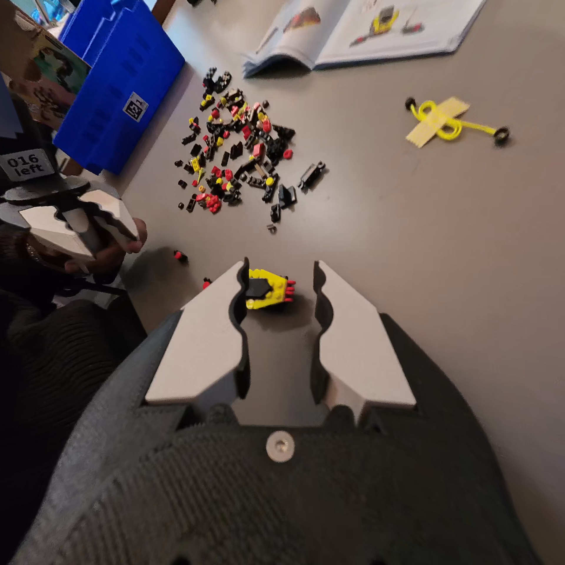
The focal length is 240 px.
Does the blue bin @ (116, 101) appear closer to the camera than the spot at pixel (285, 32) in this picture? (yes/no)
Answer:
No
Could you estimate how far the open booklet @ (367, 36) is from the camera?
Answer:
21.2 cm
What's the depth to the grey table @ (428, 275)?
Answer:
13.9 cm
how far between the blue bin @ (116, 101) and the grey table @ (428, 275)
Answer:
58.2 cm
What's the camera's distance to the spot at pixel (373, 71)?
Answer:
20.1 cm
